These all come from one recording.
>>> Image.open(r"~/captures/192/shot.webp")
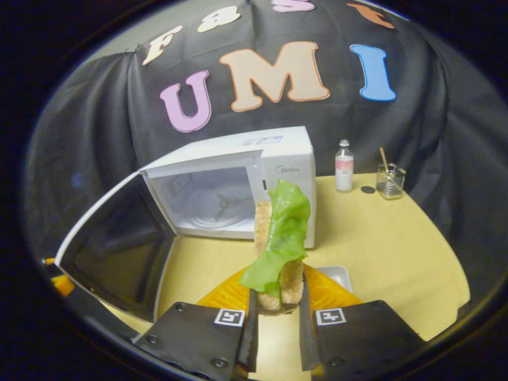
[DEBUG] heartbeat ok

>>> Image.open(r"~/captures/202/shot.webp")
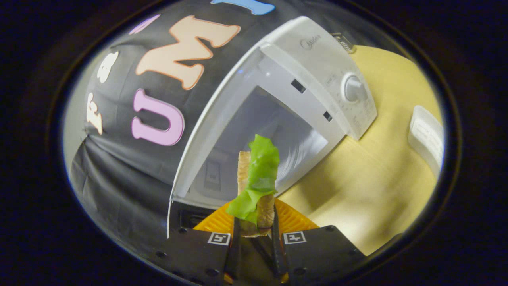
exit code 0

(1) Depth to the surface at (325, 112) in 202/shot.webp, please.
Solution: Measured from the camera, the surface at (325, 112) in 202/shot.webp is 17.0 cm away.
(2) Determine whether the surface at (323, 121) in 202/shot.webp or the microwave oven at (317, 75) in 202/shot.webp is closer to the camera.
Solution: Comparing the surface at (323, 121) in 202/shot.webp with the microwave oven at (317, 75) in 202/shot.webp, the nearer to the camera is the microwave oven at (317, 75) in 202/shot.webp.
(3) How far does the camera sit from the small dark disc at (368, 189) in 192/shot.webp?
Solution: Looking through the camera, the small dark disc at (368, 189) in 192/shot.webp is about 52.2 cm away.
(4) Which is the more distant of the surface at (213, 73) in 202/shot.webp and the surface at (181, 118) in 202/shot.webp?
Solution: Looking at the surface at (213, 73) in 202/shot.webp and the surface at (181, 118) in 202/shot.webp, the one further back is the surface at (181, 118) in 202/shot.webp.
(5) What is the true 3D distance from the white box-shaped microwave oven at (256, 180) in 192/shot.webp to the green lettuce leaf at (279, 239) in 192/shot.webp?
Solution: As the crow flies, the white box-shaped microwave oven at (256, 180) in 192/shot.webp to the green lettuce leaf at (279, 239) in 192/shot.webp is 22.4 cm.
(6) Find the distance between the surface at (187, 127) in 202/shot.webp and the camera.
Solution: The distance from the camera to the surface at (187, 127) in 202/shot.webp is 49.8 cm.
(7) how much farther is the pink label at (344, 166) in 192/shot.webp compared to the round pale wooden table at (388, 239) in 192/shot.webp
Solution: Behind the round pale wooden table at (388, 239) in 192/shot.webp, at a greater camera distance, sits the pink label at (344, 166) in 192/shot.webp, by 18.3 cm.
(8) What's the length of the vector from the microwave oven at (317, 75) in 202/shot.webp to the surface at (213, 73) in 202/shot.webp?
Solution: Measured in 3D, the distance from the microwave oven at (317, 75) in 202/shot.webp to the surface at (213, 73) in 202/shot.webp is 44.3 cm.
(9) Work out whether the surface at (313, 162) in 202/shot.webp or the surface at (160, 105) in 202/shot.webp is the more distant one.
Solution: Ranking the surface at (313, 162) in 202/shot.webp and the surface at (160, 105) in 202/shot.webp by depth, the farther comes out as the surface at (160, 105) in 202/shot.webp.
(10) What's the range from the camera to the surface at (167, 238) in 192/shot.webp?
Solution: The distance between the lens and the surface at (167, 238) in 192/shot.webp is 44.1 cm.
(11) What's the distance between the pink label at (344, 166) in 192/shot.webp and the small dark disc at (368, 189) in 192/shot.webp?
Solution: distance from the pink label at (344, 166) in 192/shot.webp to the small dark disc at (368, 189) in 192/shot.webp is roughly 15.3 cm
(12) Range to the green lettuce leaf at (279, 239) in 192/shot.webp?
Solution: The depth of the green lettuce leaf at (279, 239) in 192/shot.webp is 10.7 cm.
